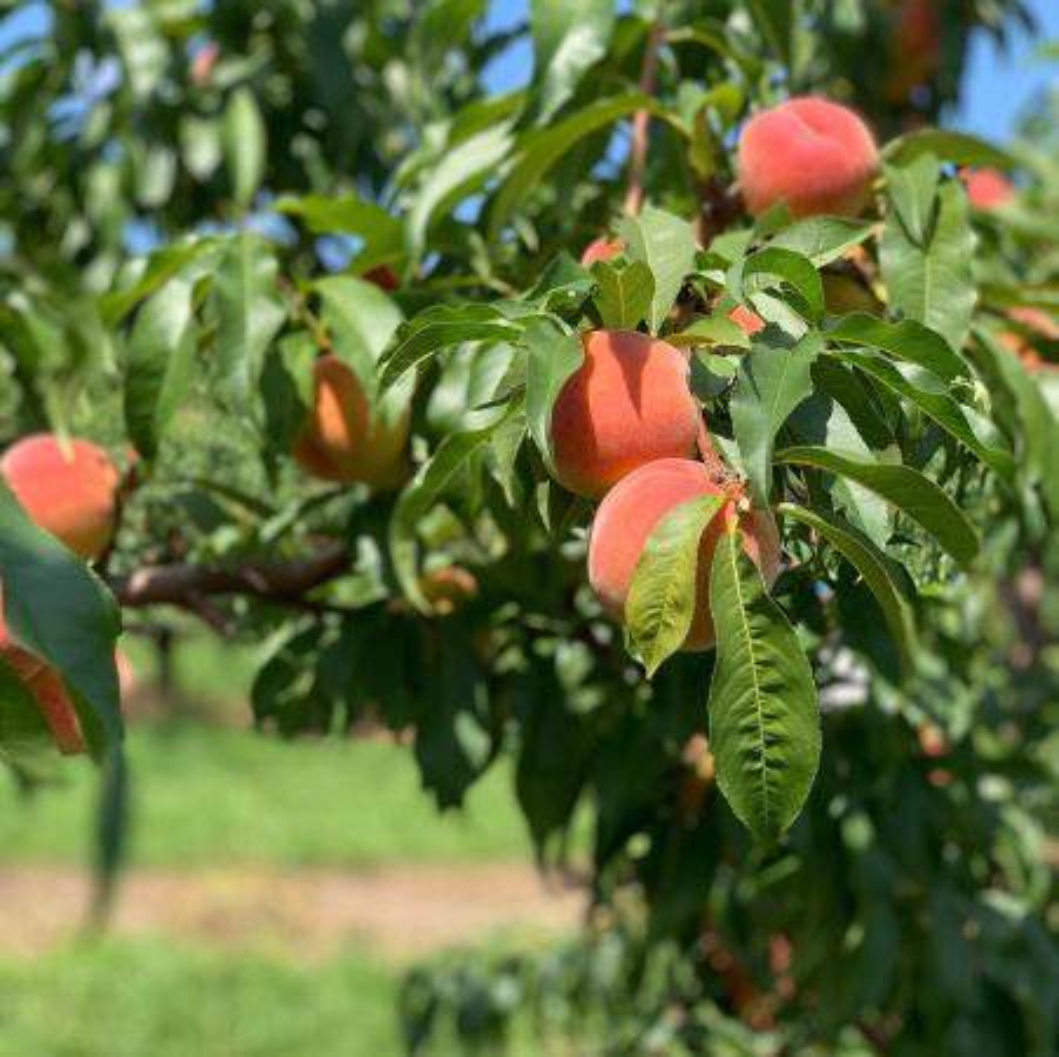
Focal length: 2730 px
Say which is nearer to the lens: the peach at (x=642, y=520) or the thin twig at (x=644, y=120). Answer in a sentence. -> Checking the peach at (x=642, y=520) against the thin twig at (x=644, y=120), the one with less depth is the peach.
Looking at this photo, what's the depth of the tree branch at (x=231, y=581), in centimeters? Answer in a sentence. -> Looking through the camera, the tree branch at (x=231, y=581) is about 144.0 cm away.
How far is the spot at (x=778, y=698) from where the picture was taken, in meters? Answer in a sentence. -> From the lens, the spot at (x=778, y=698) is about 0.973 m away.
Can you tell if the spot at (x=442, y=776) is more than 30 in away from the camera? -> yes
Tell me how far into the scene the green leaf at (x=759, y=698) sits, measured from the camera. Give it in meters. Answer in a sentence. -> The range from the camera to the green leaf at (x=759, y=698) is 0.973 m.
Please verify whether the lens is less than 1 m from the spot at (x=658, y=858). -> no
